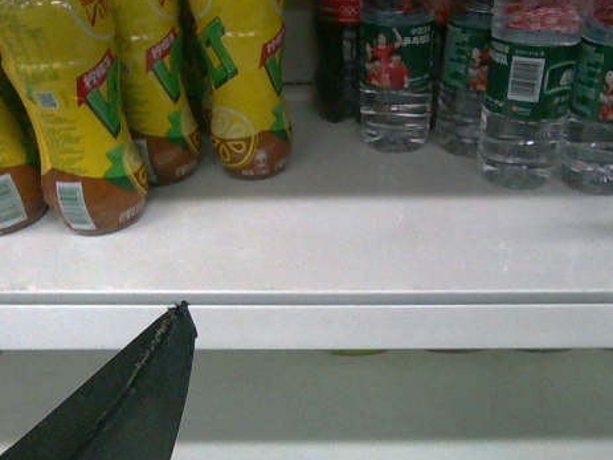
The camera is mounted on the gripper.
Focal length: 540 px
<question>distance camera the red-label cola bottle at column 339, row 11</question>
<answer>47.4 centimetres.</answer>
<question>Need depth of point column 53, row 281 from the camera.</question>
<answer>34.7 centimetres.</answer>
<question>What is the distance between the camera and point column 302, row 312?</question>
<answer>32.2 centimetres.</answer>
